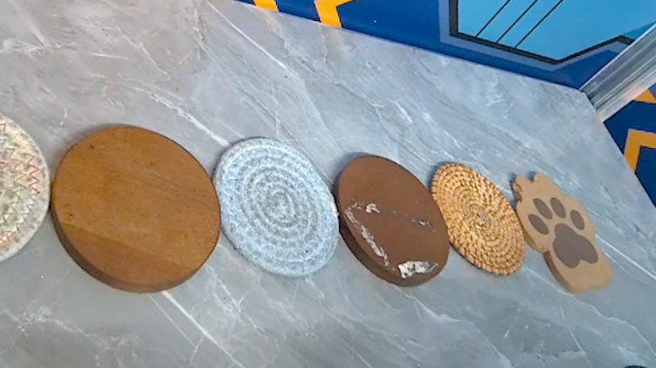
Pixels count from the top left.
The span of the wooden disc at [137, 209] from edge to edge is 11 cm.
The beige woven round at [486, 235] lies at a distance from the wooden disc at [137, 209] of about 33 cm.
